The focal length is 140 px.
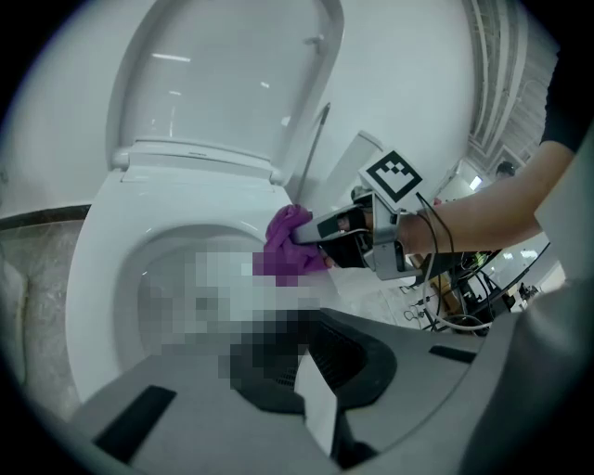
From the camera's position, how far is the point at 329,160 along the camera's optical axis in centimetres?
83.6

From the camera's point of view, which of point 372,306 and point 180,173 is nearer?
point 180,173

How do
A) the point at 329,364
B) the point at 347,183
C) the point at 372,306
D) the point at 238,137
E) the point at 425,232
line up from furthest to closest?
the point at 372,306
the point at 347,183
the point at 238,137
the point at 425,232
the point at 329,364

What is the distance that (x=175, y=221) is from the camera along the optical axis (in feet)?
0.554

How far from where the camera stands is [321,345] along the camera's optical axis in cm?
8.3

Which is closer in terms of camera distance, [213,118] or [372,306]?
[213,118]

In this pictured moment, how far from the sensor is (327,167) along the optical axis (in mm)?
879

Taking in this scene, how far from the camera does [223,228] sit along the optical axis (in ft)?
0.781

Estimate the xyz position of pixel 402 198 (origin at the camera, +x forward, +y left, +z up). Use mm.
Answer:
(139, -114, 44)

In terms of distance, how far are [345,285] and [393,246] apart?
0.517 meters

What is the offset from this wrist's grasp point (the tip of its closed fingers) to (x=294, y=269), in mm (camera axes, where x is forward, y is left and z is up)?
(94, 20, 6)

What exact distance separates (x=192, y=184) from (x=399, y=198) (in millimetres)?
324

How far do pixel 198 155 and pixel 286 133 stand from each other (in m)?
0.213

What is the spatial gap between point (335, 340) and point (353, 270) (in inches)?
22.13

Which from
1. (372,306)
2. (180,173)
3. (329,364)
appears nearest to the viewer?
(329,364)

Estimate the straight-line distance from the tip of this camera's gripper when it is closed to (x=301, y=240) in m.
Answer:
0.101

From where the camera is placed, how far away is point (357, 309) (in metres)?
0.847

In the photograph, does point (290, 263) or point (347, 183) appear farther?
point (347, 183)

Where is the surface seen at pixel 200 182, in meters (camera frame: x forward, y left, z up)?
(0.223, 0.192, 0.104)

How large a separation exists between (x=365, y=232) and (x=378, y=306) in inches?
42.53

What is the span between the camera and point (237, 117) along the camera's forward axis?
23.0 centimetres

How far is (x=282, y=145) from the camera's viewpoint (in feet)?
1.072

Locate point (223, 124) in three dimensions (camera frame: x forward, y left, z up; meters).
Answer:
(0.226, 0.167, 0.236)

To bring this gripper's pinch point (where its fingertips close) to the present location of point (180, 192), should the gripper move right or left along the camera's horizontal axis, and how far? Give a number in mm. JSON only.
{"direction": "left", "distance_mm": 217}

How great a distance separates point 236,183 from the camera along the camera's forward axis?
27.2 cm

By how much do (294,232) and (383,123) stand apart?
1.087m

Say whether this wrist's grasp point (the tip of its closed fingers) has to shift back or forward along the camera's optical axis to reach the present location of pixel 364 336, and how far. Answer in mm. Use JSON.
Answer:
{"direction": "back", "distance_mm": 48}
